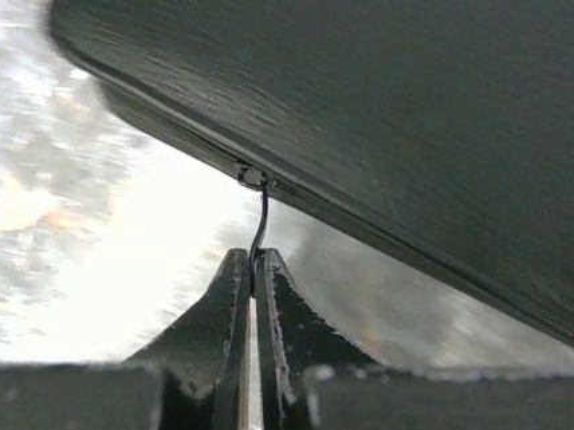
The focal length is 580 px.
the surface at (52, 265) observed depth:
185 mm.
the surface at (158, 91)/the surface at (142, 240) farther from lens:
The surface at (142, 240).
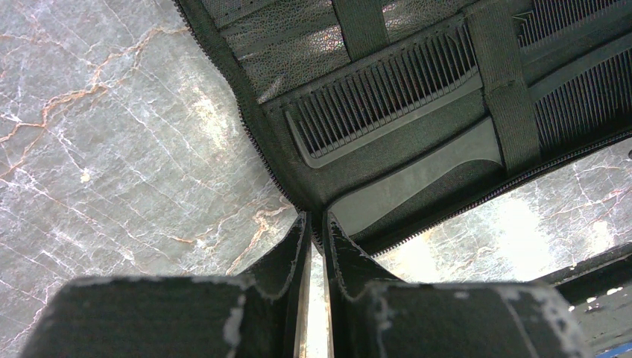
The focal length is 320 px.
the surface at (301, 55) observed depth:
131 mm.
